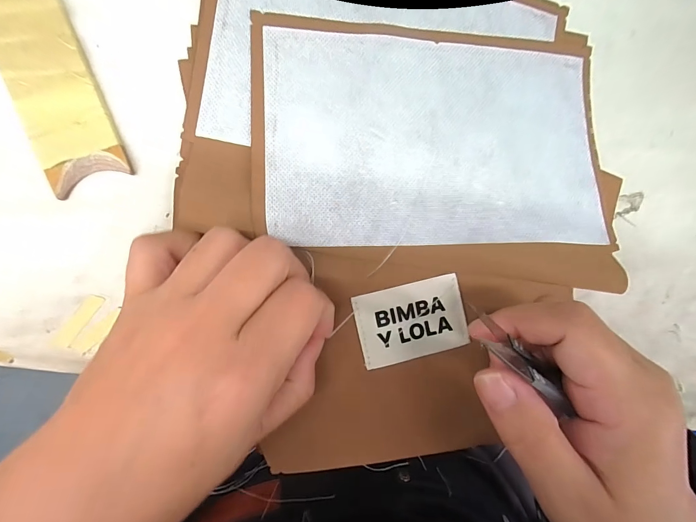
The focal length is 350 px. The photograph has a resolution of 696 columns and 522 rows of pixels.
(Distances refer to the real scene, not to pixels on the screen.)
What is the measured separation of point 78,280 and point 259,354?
103 mm

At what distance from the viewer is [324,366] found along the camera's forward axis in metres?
0.177

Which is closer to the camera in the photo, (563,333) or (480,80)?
(563,333)

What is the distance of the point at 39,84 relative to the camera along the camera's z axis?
155 mm

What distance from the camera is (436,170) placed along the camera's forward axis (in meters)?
0.172

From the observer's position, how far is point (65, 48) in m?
0.157

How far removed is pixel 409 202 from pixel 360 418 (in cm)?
12.0

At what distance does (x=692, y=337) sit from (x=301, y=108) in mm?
265

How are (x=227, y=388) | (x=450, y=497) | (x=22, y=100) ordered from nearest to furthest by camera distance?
(x=227, y=388) → (x=22, y=100) → (x=450, y=497)

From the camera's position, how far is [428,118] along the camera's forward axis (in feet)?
0.582

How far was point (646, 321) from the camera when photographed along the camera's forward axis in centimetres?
20.7

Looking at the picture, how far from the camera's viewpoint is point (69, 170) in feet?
0.518

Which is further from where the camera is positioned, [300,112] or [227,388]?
[300,112]

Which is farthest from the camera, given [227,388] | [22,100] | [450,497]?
[450,497]

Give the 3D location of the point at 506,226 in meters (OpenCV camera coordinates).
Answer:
(0.078, -0.017, 0.170)

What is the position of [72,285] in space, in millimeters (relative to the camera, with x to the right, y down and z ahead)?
(-126, 11, 159)

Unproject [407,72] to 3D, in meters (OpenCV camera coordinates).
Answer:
(0.031, -0.098, 0.180)

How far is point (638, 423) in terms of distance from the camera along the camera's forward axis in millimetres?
119

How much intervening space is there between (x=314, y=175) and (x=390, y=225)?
0.143 feet

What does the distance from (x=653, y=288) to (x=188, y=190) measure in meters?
0.266

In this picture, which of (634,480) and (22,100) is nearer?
(634,480)

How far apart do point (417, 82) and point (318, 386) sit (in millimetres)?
166

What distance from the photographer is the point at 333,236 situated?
0.163 metres
